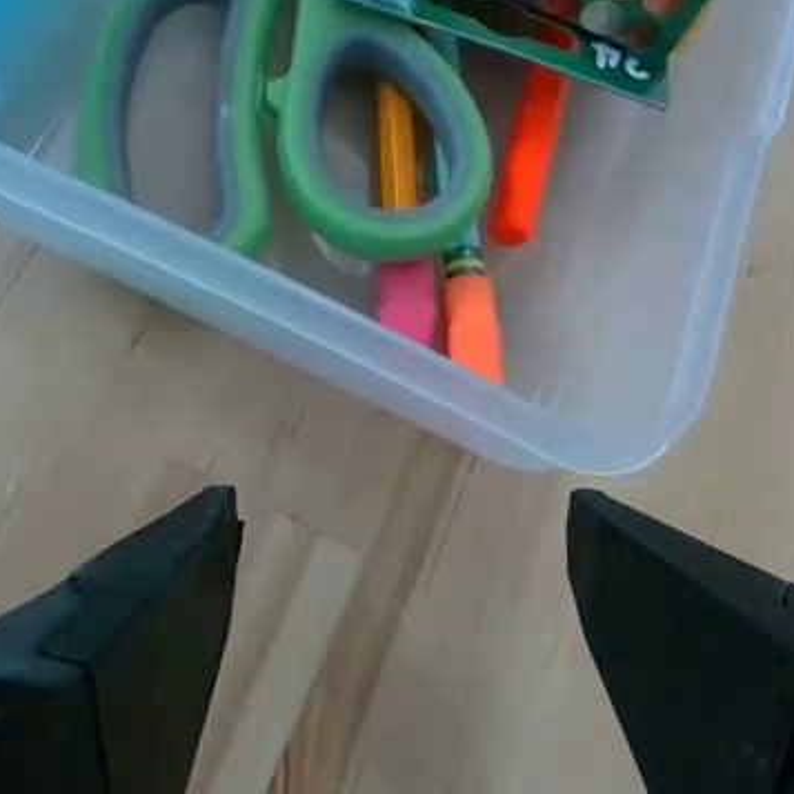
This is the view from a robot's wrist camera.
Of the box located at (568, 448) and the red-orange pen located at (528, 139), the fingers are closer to the box.
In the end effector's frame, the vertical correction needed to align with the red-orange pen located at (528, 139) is 5.6 cm up.
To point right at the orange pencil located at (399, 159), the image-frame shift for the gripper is up.
